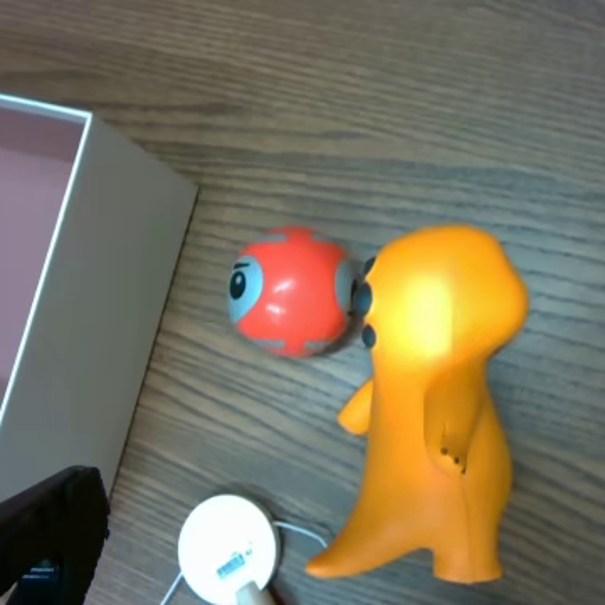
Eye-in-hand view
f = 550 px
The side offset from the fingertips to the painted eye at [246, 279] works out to 4.6 centimetres to the left.
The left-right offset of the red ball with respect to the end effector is 2.8 centimetres to the left.
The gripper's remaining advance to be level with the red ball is 13.7 centimetres.
